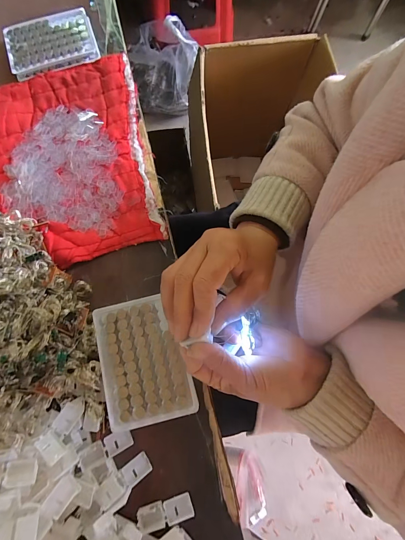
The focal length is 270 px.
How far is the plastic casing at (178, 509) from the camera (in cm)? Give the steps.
Edge pixels: (165, 515), (192, 504)
Real size ≈ 3.0 cm
Apparent size = √((192 - 165)² + (515 - 504)²) = 29 px
Depth = focal length × real size / apparent size = 270 × 3.0 / 29 = 27.9 cm
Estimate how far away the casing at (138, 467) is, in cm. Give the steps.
Edge pixels: (123, 481), (149, 459)
Real size ≈ 3.5 cm
Apparent size = √((149 - 123)² + (481 - 459)²) = 34 px
Depth = focal length × real size / apparent size = 270 × 3.5 / 34 = 27.8 cm
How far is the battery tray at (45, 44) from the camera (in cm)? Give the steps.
Edge pixels: (7, 55), (93, 31)
Real size ≈ 13.9 cm
Apparent size = √((93 - 7)² + (55 - 31)²) = 89 px
Depth = focal length × real size / apparent size = 270 × 13.9 / 89 = 42.2 cm
